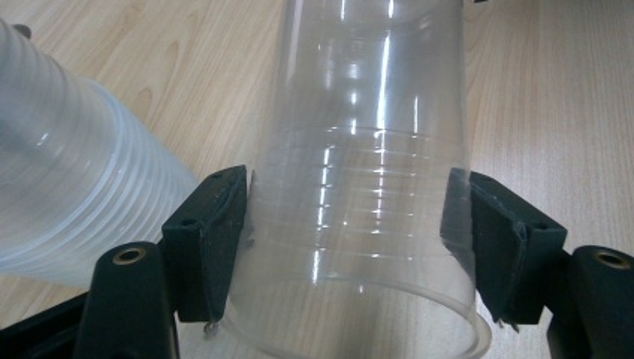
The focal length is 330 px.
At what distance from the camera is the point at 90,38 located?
280mm

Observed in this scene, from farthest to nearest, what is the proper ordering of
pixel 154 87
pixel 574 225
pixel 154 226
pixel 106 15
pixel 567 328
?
pixel 106 15 → pixel 154 87 → pixel 574 225 → pixel 154 226 → pixel 567 328

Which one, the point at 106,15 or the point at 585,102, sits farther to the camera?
the point at 106,15

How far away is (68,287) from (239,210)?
15.8 centimetres

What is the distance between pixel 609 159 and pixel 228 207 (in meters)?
0.211

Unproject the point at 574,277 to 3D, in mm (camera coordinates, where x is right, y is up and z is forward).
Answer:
(50, -19, 62)

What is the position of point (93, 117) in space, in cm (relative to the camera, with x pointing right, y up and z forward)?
(-7.1, 2.0, 10.3)

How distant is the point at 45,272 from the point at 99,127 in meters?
0.055

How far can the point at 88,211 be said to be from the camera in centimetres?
10.1

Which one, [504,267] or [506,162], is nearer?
[504,267]

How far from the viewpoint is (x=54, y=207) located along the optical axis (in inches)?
3.69

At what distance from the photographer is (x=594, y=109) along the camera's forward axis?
19.5 cm

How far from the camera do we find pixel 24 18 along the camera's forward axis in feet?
0.996

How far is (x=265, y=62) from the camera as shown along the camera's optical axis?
0.797 ft

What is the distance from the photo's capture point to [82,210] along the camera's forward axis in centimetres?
9.9

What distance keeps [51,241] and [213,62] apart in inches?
7.32

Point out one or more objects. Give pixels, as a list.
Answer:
- single clear plastic cup [359,225]

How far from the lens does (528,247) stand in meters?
0.065
